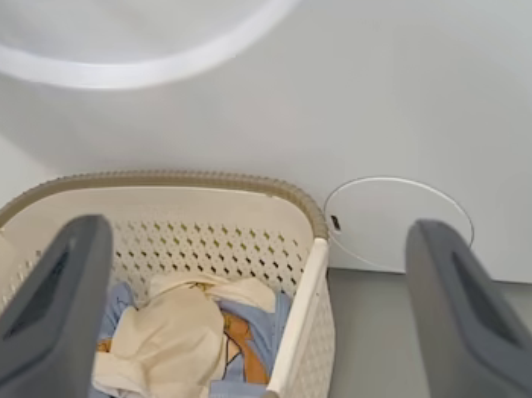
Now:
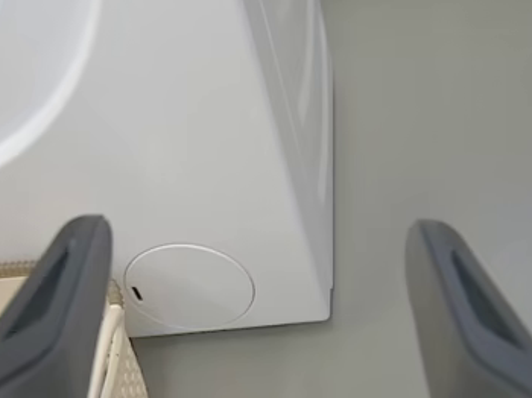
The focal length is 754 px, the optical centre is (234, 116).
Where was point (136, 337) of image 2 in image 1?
[332, 270]
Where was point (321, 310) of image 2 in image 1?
out of view
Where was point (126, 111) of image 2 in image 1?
[369, 17]
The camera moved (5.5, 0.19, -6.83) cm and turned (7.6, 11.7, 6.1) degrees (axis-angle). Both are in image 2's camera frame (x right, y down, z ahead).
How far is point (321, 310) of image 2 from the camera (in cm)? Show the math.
Same point in image 1: out of view, so can't triangulate
Depth by eye: about 58.1 cm
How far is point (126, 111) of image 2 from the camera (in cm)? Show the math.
Same point in image 1: (369, 17)
Lens distortion: small
With the camera's turn undone = (369, 17) rotated by (-7.6, -11.7, -6.1) degrees = (207, 113)
Shift in x = 207 - 126 = 81 px
Pixels from centre = 207 - 234 = -27 px
Depth = (focal length * move right - pixels from centre * move ahead) / shift = (754 * 5.5 - (-27) * (-6.83)) / 81 = (4147 - 184.41) / 81 = 3962.59 / 81 = 48.9 cm
